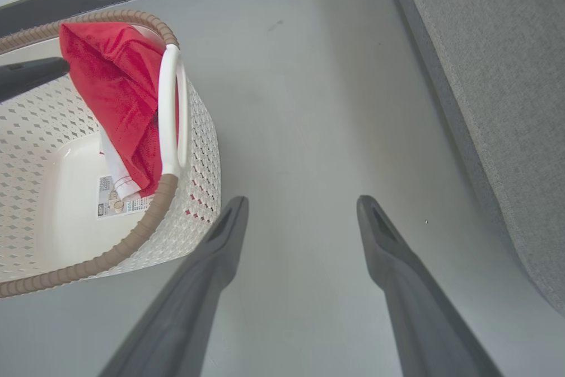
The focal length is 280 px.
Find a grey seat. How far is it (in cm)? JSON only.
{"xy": [558, 114], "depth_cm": 13.1}
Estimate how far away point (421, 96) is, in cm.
35.3
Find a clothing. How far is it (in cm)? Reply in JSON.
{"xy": [116, 85], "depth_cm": 22.1}
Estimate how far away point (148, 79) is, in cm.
22.4
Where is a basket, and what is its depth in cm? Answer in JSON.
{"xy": [199, 158], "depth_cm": 25.6}
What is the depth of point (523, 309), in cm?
27.6
